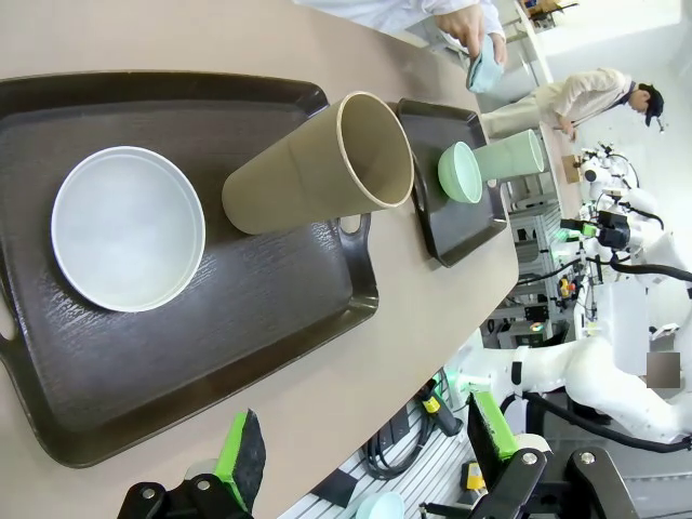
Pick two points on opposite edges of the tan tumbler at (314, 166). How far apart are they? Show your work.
Physical size ≈ 7.9 cm
Edge pixels: (305, 122), (325, 219)
Size in pixels = √((325 − 305)² + (219 − 122)²) = 99 px
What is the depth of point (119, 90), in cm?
28.3
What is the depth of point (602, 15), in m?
2.591
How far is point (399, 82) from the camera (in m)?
0.766
